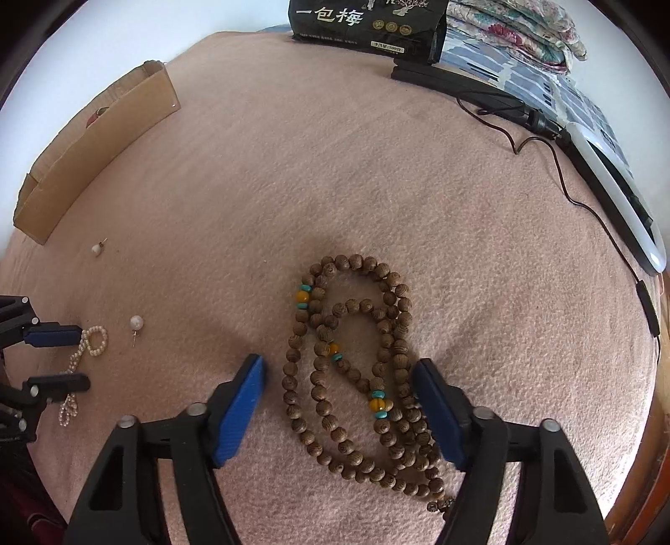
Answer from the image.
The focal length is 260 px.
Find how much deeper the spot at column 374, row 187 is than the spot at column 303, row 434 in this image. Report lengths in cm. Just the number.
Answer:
4.7
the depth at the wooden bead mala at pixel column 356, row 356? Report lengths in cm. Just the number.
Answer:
11.3
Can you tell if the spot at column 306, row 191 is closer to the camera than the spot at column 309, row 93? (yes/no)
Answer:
yes
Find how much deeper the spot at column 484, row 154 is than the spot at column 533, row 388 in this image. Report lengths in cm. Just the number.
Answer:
6.1
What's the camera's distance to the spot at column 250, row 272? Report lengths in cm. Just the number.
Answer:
12.9
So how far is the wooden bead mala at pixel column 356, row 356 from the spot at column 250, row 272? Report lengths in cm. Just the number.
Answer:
6.8
